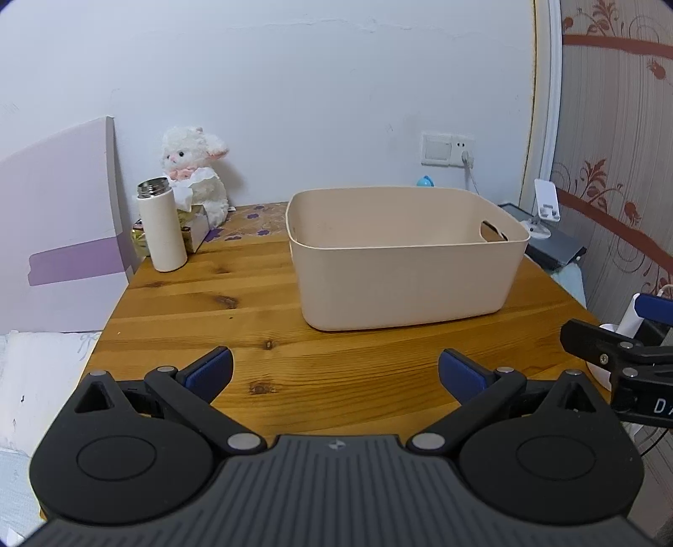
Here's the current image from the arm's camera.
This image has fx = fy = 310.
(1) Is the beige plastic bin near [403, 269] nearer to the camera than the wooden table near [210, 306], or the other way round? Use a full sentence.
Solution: Measured from the camera, the closer of the wooden table near [210, 306] and the beige plastic bin near [403, 269] is the beige plastic bin.
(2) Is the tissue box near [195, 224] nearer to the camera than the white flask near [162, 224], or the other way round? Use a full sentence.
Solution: Measured from the camera, the closer of the white flask near [162, 224] and the tissue box near [195, 224] is the white flask.
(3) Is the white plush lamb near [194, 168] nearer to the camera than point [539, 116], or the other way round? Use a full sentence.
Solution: Measured from the camera, the closer of point [539, 116] and the white plush lamb near [194, 168] is the white plush lamb near [194, 168].
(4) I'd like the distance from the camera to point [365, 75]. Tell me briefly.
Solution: The camera is separated from point [365, 75] by 64 cm.
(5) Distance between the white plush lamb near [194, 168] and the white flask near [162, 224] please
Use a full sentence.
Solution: The white flask near [162, 224] lies at a distance from the white plush lamb near [194, 168] of about 19 cm.
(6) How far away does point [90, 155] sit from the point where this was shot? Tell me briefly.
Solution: Looking through the camera, point [90, 155] is about 53 cm away.
